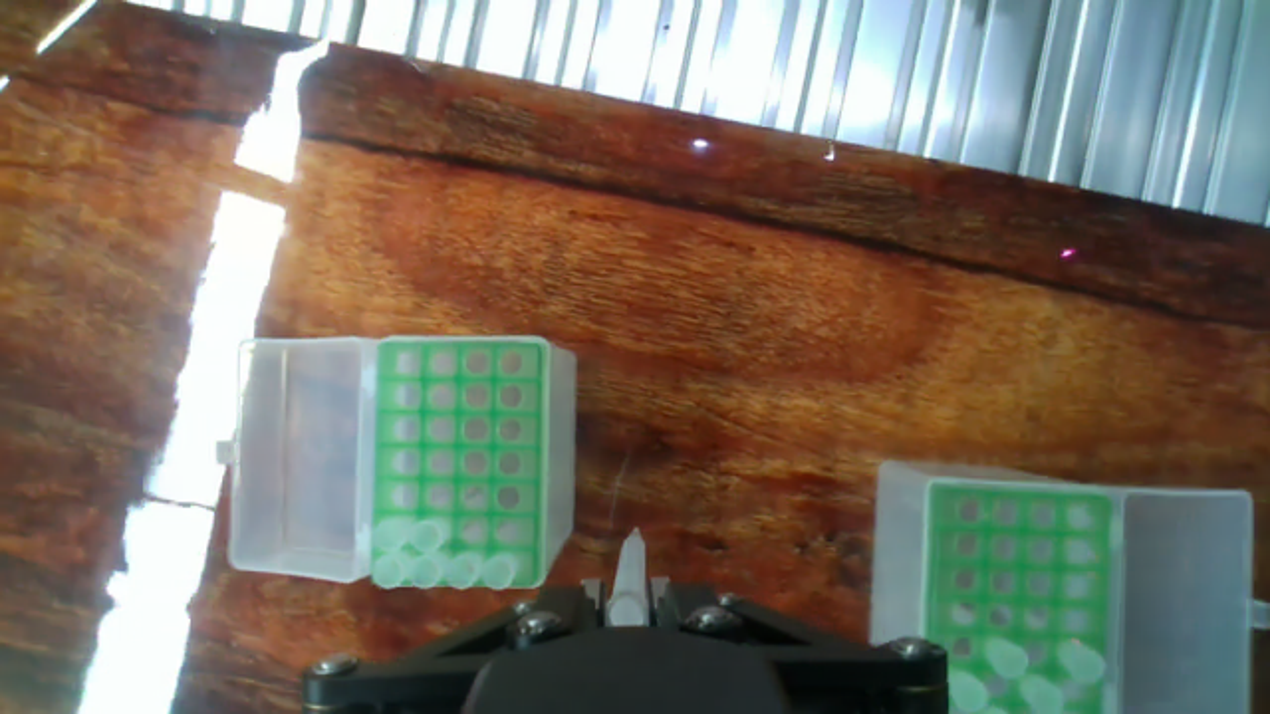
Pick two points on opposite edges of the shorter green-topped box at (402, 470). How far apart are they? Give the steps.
Real size ~ 12.2 cm
Opposite edges: (400, 586), (405, 338)
Apparent size = sqrt((405 - 400)**2 + (586 - 338)**2) = 248 px
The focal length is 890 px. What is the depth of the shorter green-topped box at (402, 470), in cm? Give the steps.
Distance from the camera = focal length * real size / apparent size = 890 * 12.2 / 248 = 43.8 cm
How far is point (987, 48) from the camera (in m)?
0.58
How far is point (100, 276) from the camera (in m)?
0.60
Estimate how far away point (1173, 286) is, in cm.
57.0
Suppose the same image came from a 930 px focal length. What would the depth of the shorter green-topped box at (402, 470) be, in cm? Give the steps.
Distance from the camera = focal length * real size / apparent size = 930 * 12.2 / 248 = 45.8 cm
